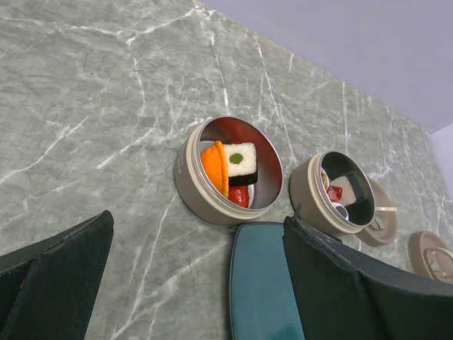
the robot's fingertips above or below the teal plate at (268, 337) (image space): above
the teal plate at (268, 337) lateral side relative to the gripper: right
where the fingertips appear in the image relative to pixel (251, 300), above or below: above
